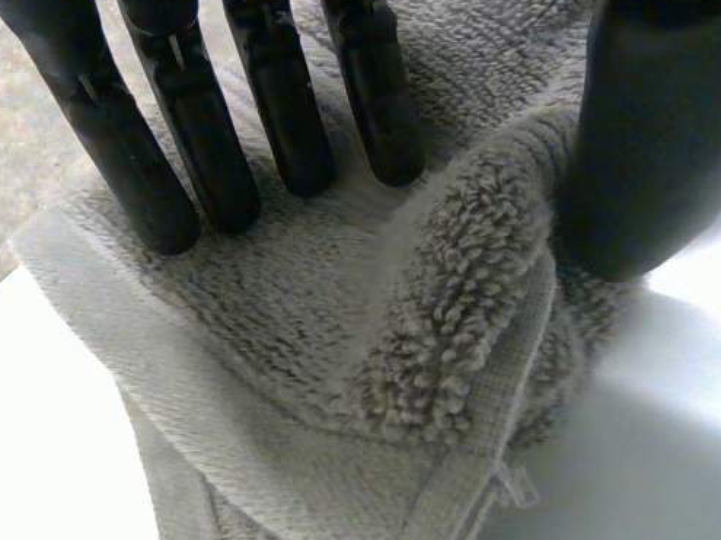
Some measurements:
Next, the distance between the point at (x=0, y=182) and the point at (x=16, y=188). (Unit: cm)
~1.5 cm

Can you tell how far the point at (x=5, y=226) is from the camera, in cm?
~56.2 cm

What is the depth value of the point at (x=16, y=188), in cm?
~56.1 cm

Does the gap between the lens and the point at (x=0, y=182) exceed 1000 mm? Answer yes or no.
no

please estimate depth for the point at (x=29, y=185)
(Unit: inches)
~22.3 in

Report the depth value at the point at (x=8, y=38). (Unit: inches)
~20.9 in

